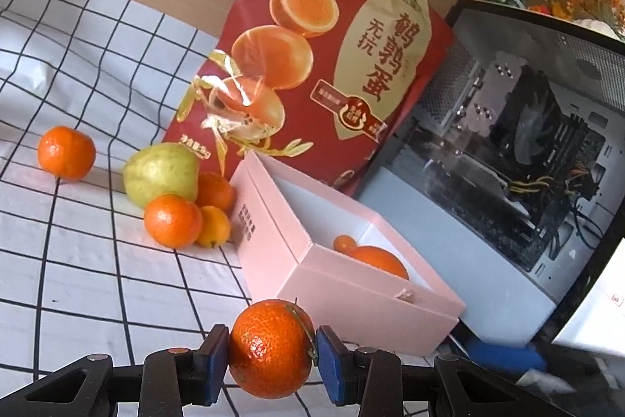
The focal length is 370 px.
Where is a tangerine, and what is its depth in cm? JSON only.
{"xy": [269, 358], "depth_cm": 13.4}
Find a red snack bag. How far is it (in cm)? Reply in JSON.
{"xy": [327, 50], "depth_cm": 36.7}
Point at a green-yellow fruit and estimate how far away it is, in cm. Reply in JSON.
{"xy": [162, 168], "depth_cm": 27.1}
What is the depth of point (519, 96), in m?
0.349
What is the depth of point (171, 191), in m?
0.275
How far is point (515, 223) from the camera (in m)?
0.361
